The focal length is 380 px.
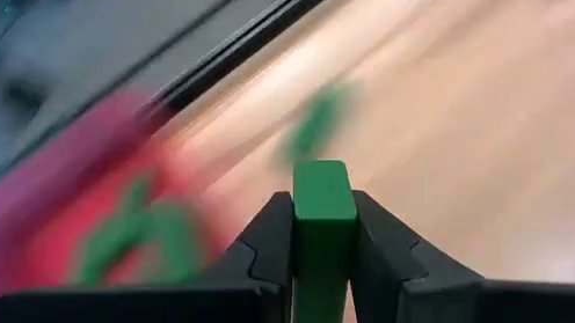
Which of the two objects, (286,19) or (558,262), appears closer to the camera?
(558,262)

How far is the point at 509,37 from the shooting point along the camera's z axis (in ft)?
1.039

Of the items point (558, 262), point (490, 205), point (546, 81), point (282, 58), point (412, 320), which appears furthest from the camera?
point (282, 58)

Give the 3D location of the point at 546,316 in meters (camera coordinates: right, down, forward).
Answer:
(0.025, 0.015, 0.037)

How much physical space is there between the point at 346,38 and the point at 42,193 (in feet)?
1.047

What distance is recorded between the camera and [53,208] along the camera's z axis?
13.76 inches

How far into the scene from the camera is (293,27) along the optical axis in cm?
39.6

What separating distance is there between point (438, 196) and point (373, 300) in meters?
0.218

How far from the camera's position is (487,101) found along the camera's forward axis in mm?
296

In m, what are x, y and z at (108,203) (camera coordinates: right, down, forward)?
(-0.169, 0.039, 0.353)

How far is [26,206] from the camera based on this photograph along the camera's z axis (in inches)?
13.10

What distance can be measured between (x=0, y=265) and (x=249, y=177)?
9.17 inches

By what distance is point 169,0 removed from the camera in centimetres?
193.0

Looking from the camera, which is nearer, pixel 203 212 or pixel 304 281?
pixel 304 281

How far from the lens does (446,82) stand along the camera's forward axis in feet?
1.030

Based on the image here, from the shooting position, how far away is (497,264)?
0.242m

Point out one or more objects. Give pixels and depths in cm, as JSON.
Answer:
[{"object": "green block", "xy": [322, 196], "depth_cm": 9.4}]

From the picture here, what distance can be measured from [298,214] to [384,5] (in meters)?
0.348
